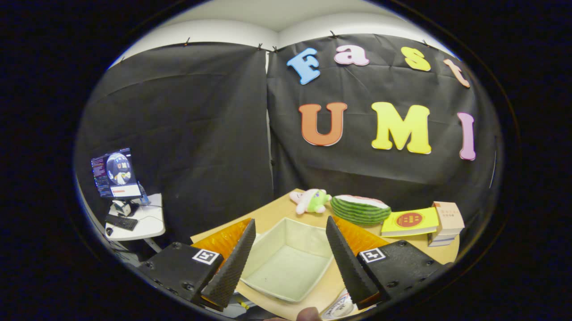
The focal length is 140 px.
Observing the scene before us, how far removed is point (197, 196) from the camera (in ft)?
2.912

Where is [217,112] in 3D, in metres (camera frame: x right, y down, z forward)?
(-0.498, -0.394, 0.840)

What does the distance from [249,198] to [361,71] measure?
1.354 meters

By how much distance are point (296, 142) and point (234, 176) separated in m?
0.545

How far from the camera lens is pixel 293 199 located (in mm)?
810

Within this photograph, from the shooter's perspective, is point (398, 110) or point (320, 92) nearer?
point (398, 110)

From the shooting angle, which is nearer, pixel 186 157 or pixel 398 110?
pixel 398 110

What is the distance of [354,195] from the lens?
79.1 centimetres

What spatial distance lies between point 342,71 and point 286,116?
0.538 m

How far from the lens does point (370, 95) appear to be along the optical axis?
0.617m

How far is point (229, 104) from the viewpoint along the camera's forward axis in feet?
2.862

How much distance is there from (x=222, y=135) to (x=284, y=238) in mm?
840

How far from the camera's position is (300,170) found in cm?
100.2

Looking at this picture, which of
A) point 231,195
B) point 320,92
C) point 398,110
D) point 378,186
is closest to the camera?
point 398,110

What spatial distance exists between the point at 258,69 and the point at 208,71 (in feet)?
1.330

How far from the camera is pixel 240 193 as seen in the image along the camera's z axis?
1.093 metres

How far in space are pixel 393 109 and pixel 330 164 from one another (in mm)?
539

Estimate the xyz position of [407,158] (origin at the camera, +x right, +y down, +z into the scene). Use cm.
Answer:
(61.6, -2.2, 56.3)

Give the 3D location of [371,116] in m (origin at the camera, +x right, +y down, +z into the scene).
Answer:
(0.440, -0.282, 0.649)

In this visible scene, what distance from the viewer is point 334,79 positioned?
2.361ft

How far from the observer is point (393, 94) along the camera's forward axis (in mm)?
527

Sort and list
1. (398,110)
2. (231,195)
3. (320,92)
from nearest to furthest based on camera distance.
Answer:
(398,110) < (320,92) < (231,195)

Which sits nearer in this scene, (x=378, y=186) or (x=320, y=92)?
(x=378, y=186)
